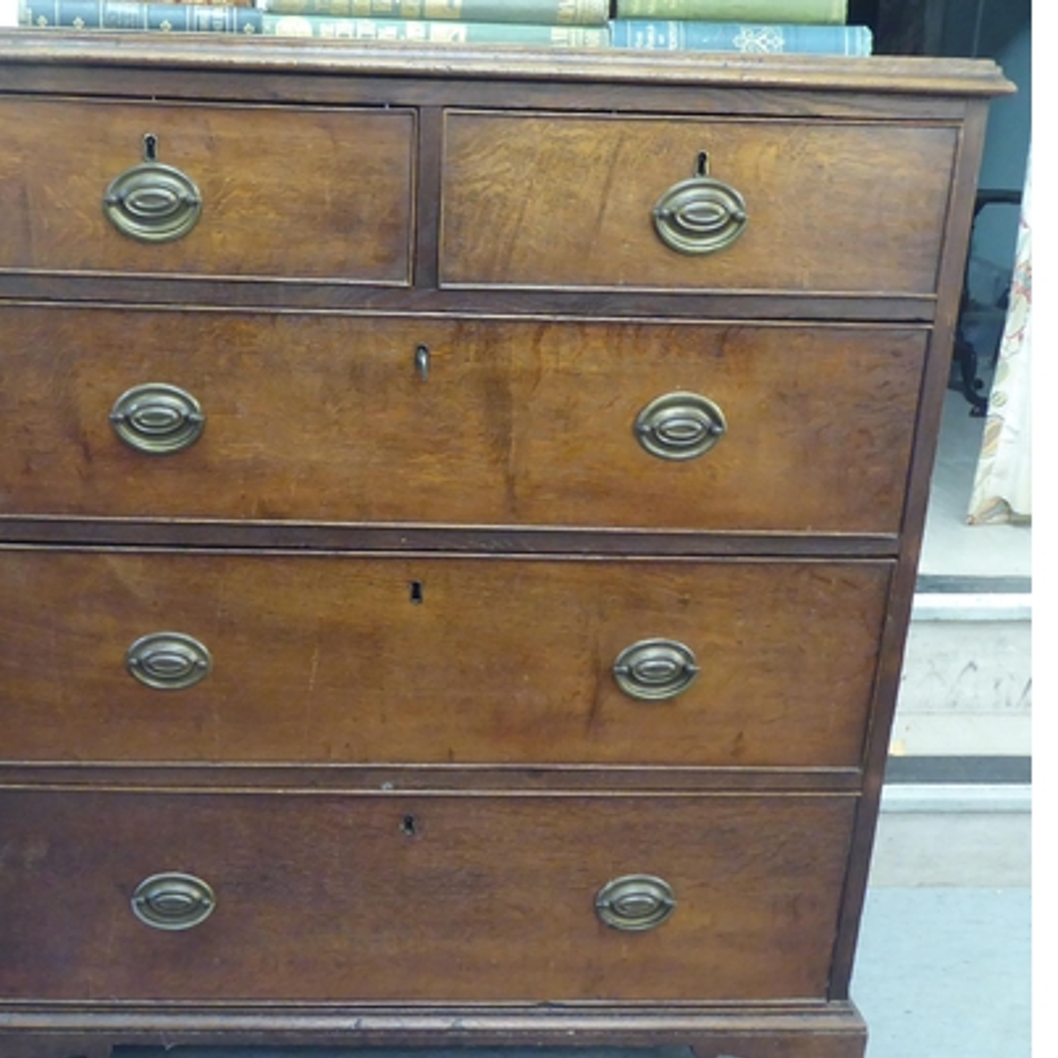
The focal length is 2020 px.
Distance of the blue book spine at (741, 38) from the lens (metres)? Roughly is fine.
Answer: 1.65 metres or so.
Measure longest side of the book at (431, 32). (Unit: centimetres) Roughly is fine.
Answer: About 27 centimetres.
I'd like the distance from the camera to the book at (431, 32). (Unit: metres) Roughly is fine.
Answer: Estimated at 1.60 metres.
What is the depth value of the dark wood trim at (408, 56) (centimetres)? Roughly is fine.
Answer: That's 154 centimetres.
